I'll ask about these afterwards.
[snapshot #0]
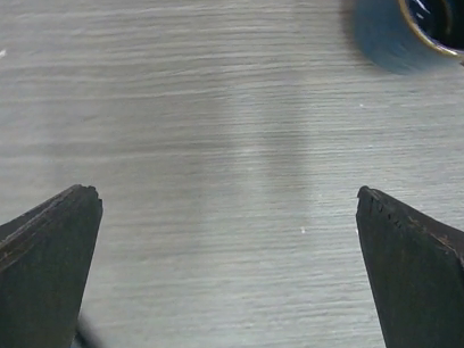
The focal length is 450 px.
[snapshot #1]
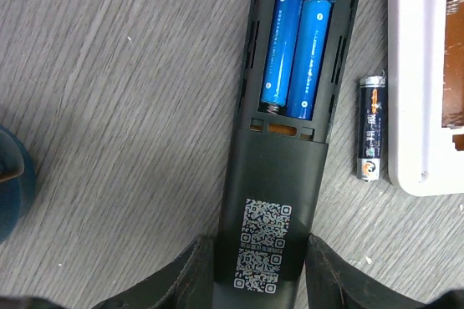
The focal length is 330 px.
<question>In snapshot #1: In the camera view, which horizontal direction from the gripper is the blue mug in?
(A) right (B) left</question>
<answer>(B) left</answer>
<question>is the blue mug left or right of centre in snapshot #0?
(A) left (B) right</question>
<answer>(B) right</answer>
